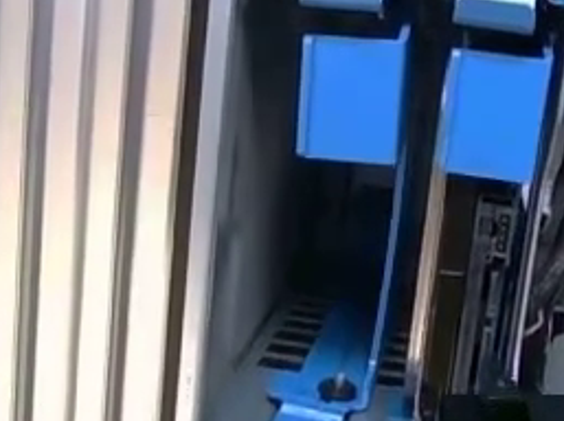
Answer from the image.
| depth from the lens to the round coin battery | Round coin battery not found |
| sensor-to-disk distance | 18.8 centimeters |
